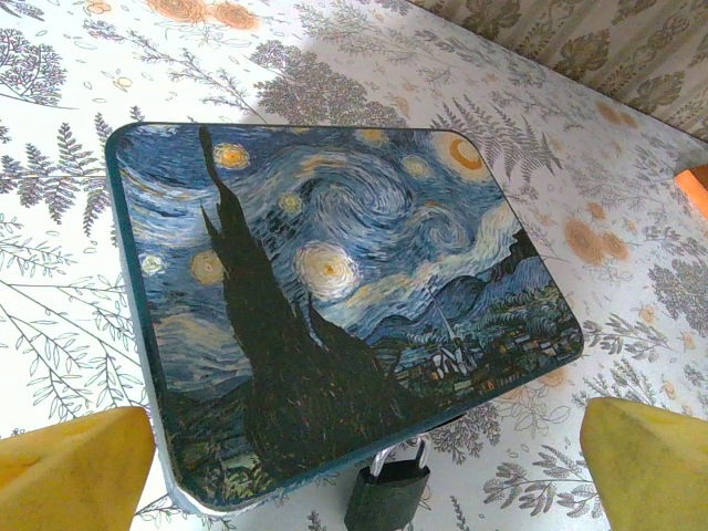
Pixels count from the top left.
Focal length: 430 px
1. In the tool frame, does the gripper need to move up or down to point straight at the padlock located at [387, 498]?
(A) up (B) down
B
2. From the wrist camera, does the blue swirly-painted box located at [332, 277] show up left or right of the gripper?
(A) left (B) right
A
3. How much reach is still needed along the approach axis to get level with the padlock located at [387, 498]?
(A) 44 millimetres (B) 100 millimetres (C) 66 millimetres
A
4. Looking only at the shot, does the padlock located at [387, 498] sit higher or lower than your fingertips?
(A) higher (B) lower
B
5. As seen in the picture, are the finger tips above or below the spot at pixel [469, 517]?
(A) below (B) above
B
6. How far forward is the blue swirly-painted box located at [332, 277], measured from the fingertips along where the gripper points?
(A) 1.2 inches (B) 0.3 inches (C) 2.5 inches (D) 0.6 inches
C
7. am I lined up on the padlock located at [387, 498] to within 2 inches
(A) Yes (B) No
B
